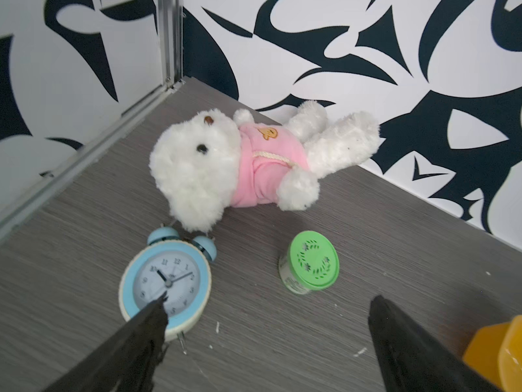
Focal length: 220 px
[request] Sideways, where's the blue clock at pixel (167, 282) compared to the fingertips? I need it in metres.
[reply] 0.091 metres left
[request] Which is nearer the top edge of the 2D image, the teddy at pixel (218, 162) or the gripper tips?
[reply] The teddy at pixel (218, 162)
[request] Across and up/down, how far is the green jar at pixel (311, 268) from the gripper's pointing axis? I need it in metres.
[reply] 0.058 metres right, 0.115 metres down
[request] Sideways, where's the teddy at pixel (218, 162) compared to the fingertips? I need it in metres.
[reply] 0.053 metres left
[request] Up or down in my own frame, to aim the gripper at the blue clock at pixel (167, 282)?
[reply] Down
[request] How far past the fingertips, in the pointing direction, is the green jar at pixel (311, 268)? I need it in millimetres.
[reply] About 138 millimetres
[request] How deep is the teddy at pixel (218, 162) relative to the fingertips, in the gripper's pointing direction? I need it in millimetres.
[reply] About 175 millimetres
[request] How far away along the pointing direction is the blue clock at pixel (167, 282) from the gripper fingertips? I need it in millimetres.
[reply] About 82 millimetres
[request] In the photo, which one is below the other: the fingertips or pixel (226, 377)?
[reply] Pixel (226, 377)
